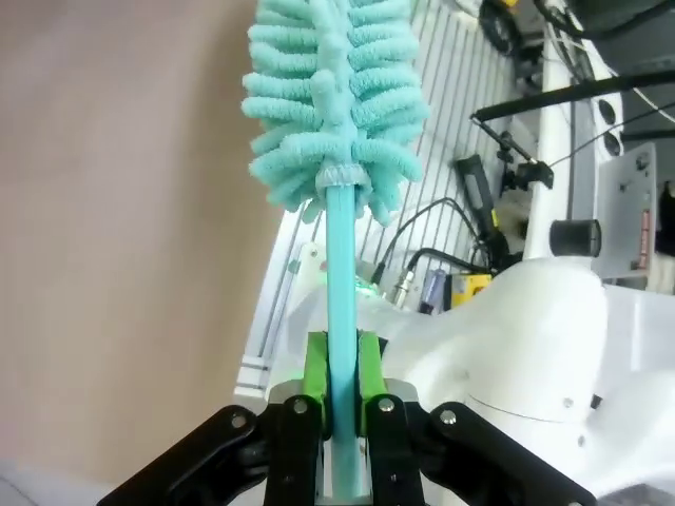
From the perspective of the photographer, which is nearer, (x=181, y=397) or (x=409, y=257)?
(x=181, y=397)

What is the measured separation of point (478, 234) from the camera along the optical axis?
748 mm

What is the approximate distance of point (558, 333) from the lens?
25.3cm

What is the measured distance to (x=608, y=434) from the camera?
23.0 cm

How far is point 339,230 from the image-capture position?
125 millimetres

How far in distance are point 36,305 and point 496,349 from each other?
389 mm

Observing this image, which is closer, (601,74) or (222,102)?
(222,102)

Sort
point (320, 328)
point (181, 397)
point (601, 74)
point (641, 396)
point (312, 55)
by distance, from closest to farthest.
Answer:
point (312, 55) < point (641, 396) < point (181, 397) < point (320, 328) < point (601, 74)

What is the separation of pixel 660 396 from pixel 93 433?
499mm

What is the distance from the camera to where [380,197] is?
0.449 ft

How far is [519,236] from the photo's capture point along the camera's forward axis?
733mm

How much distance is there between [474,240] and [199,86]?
598mm

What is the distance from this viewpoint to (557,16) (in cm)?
77.8

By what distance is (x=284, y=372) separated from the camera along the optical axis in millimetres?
532

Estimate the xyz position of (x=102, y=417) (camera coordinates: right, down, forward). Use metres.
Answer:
(-0.223, 0.148, 0.289)

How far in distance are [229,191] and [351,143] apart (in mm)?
256

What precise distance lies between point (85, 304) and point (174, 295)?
8.4cm

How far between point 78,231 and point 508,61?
96.9 centimetres

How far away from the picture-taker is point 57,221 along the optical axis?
265mm

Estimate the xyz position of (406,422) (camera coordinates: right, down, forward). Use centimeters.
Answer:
(1.7, 4.3, 9.5)

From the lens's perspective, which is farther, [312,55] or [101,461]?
[101,461]

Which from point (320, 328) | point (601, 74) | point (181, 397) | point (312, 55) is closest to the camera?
point (312, 55)

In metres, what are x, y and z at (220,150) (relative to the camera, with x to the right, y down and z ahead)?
(-0.114, -0.104, 0.343)
